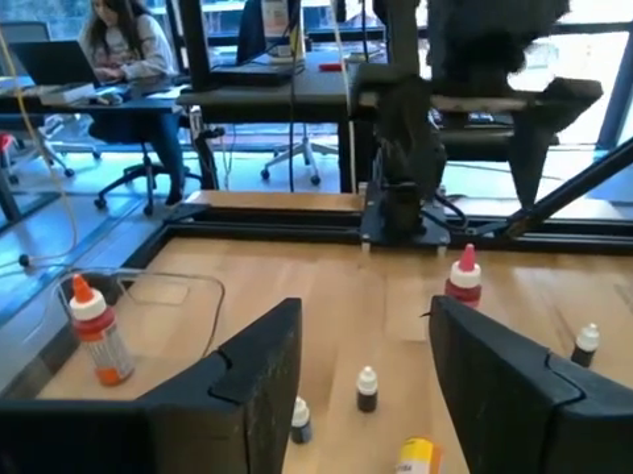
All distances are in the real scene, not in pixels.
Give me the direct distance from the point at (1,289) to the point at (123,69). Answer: 120.0 centimetres
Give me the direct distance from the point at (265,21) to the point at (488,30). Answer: 98.4 centimetres
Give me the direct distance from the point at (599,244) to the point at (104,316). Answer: 61.3 centimetres
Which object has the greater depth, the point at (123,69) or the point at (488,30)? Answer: the point at (123,69)
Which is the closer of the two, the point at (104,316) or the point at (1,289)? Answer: the point at (104,316)
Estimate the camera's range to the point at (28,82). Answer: 203.2 centimetres
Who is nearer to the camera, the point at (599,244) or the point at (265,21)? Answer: the point at (599,244)
